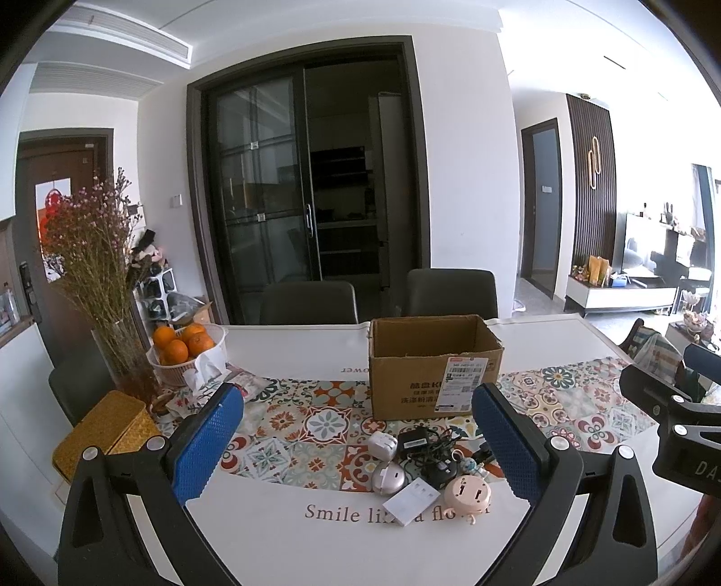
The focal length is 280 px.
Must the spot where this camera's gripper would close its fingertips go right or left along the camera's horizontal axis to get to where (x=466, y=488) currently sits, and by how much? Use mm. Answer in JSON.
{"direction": "right", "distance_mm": 157}

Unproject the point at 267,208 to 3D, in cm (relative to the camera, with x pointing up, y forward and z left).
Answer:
(66.5, 172.1, 60.4)

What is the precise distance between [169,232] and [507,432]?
2285mm

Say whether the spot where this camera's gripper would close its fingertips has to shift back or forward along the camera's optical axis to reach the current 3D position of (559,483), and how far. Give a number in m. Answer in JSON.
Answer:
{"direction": "back", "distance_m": 0.083}

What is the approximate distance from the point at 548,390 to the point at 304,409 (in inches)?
21.86

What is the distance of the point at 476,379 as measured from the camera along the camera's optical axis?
18.01 inches

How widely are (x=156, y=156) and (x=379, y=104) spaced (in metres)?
1.700

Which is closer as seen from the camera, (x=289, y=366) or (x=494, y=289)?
(x=289, y=366)

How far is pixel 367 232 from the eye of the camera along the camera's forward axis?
3.514m

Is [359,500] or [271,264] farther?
[271,264]

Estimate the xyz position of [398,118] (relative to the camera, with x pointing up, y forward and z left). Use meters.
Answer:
(1.227, 1.499, -0.269)

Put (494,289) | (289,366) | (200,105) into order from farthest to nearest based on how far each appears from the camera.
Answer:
(200,105)
(494,289)
(289,366)

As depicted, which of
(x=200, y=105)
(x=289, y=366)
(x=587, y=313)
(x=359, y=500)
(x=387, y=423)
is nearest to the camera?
(x=359, y=500)

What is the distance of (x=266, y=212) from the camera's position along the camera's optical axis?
173.5 cm

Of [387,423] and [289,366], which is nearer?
[387,423]

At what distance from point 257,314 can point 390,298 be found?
1.021m

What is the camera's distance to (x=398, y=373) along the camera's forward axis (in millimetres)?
455

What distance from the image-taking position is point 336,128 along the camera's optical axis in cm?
304.0

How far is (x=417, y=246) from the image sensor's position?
1702mm

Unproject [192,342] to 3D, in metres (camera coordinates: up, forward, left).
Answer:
(-0.094, 0.635, 0.436)

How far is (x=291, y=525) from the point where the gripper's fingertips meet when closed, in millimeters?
351

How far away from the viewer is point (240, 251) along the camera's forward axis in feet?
6.092

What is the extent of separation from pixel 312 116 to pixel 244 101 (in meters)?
1.809

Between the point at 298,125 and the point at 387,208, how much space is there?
811mm

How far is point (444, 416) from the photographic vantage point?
0.495m

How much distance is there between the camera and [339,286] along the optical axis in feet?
3.157

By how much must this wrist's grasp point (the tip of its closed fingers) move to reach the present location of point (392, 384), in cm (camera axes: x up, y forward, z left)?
(-10.0, 33.4, -6.1)
